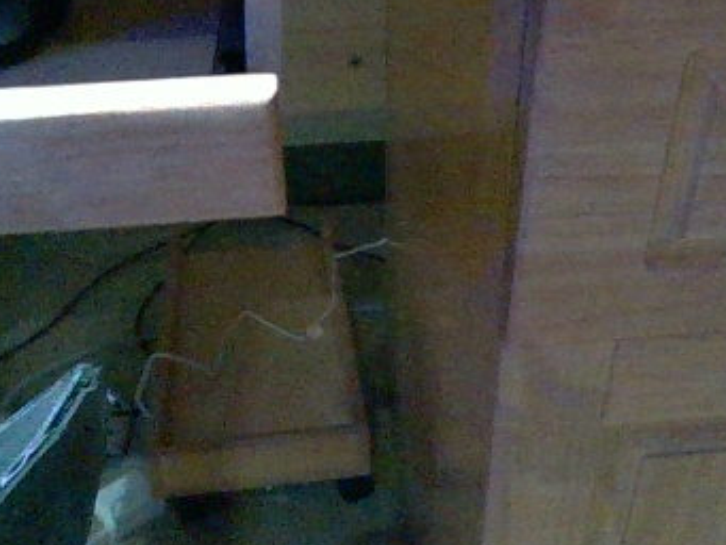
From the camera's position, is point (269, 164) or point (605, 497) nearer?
point (269, 164)

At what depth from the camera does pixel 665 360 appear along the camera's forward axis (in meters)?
0.440

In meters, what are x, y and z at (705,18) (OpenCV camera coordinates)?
(0.135, -0.100, 0.323)

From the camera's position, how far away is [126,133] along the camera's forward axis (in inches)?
10.58

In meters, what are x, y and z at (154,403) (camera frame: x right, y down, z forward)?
(-0.252, 0.157, 1.043)

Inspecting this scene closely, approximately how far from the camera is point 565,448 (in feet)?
1.572

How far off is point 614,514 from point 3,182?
1.327ft

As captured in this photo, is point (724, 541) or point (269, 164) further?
point (724, 541)

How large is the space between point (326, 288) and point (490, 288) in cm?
77.0

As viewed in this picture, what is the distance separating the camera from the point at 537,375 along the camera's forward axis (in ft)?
1.452

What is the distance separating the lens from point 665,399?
0.459 metres

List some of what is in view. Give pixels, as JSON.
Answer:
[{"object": "low wooden box", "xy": [256, 373]}]

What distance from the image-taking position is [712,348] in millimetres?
437

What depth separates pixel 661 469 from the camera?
496 millimetres

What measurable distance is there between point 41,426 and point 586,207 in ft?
1.055

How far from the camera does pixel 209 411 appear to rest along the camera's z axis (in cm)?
102.5

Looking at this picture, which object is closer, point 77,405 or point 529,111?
point 77,405

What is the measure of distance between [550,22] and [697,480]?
312 mm
